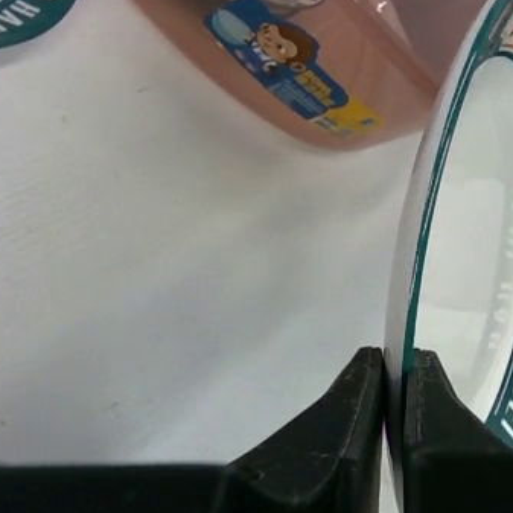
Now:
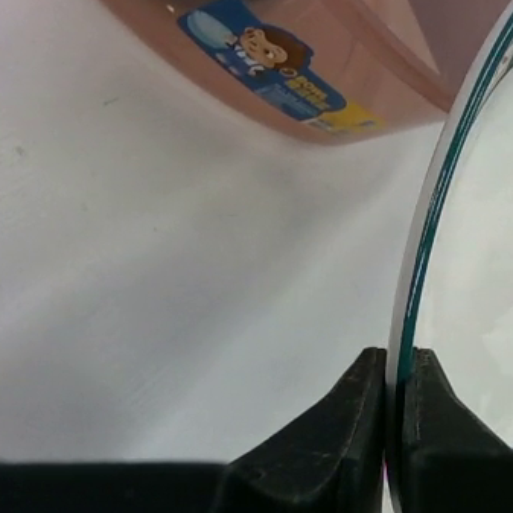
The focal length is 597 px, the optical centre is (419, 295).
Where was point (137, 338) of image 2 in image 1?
[155, 294]
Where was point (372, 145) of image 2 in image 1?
[374, 159]
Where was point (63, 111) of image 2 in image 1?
[101, 93]
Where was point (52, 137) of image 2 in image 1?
[91, 113]
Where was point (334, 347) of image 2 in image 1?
[337, 333]
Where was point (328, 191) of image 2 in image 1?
[333, 192]
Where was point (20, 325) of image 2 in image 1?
[53, 265]
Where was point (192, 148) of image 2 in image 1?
[211, 139]
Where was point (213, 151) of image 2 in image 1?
[230, 144]
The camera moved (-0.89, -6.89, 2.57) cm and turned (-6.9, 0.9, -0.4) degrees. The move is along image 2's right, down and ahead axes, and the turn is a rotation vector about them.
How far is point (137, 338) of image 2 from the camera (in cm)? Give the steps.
Same point in image 1: (155, 294)
Lens distortion: small
With the camera's turn undone = (155, 294) rotated by (6.9, -0.9, 0.4) degrees = (142, 220)
Disparity in y = 220 - 338 = -118 px
Pixels from centre = 220 - 295 = -75 px
Depth = (focal length * move down - pixels from centre * move ahead) / disparity = (597 * (-6.89) - (-75) * 2.57) / (-118) = (-4113.33 - (-192.75)) / (-118) = -3920.58 / (-118) = 33.2 cm
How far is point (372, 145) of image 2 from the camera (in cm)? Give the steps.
Same point in image 1: (374, 159)
Lens distortion: small
With the camera's turn undone = (374, 159) rotated by (6.9, -0.9, 0.4) degrees = (364, 80)
Disparity in y = 80 - 145 = -65 px
Pixels from centre = 80 - 295 = -215 px
Depth = (focal length * move down - pixels from centre * move ahead) / disparity = (597 * (-6.89) - (-215) * 2.57) / (-65) = (-4113.33 - (-552.55)) / (-65) = -3560.78 / (-65) = 54.8 cm
